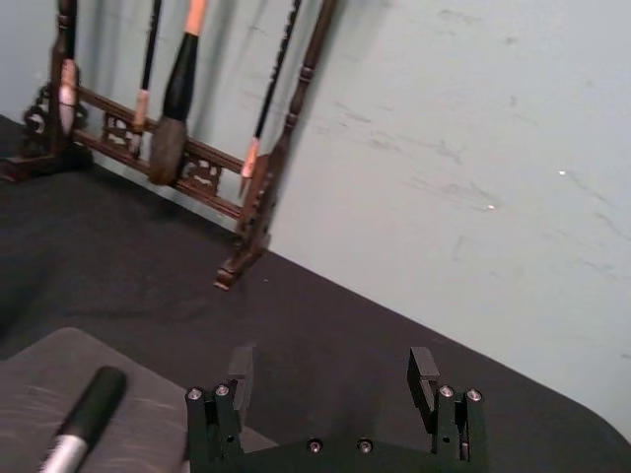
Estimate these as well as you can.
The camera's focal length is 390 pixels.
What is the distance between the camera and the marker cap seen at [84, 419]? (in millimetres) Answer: roughly 204 millimetres
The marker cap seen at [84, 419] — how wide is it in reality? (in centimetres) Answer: roughly 2.0 centimetres
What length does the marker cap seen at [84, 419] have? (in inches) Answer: roughly 1.6 inches
